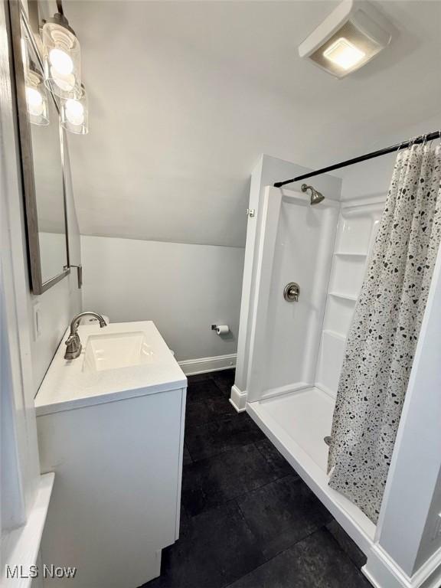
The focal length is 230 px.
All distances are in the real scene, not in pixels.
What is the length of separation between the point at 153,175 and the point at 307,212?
1.29m

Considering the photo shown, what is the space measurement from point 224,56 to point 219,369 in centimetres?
272

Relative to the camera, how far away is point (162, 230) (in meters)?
2.18

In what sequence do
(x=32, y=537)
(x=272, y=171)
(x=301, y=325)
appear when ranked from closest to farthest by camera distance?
(x=32, y=537) → (x=272, y=171) → (x=301, y=325)

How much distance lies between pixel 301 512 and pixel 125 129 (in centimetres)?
250

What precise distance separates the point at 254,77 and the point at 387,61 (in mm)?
675

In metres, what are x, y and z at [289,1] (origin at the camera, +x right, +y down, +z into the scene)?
(0.28, -1.20, 0.96)

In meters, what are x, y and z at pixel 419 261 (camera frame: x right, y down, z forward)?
(0.92, -0.15, 1.09)

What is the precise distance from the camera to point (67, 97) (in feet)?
3.18

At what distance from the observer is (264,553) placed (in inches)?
45.3

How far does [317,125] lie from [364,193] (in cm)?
69

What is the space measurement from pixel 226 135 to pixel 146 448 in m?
1.84

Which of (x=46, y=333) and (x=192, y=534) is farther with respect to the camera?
(x=192, y=534)

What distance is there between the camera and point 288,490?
1461 mm

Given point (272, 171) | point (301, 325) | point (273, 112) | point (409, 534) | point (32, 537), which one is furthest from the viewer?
point (301, 325)

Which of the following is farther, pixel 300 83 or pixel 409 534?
pixel 300 83

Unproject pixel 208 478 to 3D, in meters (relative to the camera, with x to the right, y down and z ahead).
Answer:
(-0.08, 1.18, 1.50)

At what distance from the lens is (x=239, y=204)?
2.17 metres

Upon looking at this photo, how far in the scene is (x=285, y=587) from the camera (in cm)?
104

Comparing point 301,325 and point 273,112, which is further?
point 301,325

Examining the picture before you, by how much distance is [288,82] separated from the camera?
1.32 meters

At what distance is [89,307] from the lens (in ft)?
7.08

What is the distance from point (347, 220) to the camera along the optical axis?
2.14m
